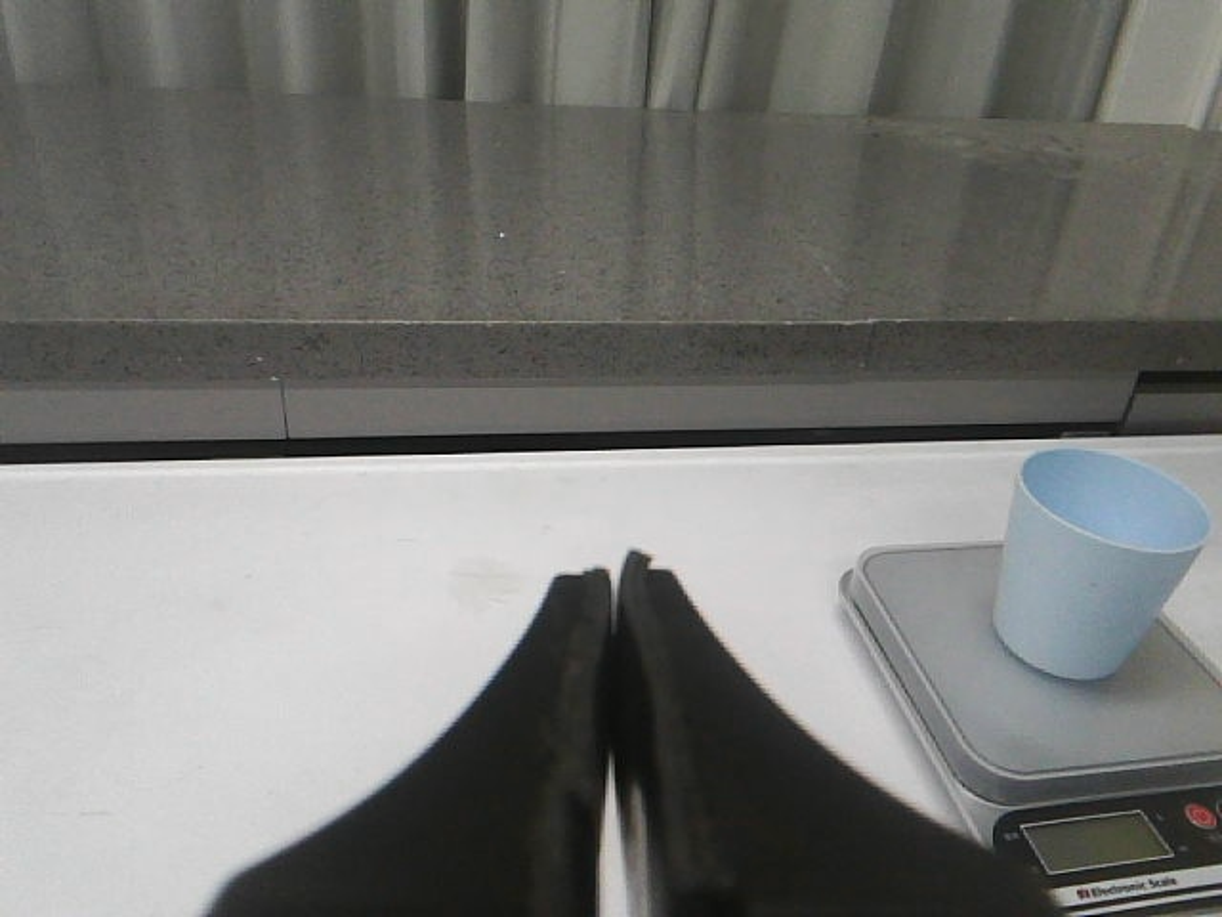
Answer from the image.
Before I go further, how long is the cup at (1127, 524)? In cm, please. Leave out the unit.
10
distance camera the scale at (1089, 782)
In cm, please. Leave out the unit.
37
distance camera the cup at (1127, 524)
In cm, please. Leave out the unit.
41
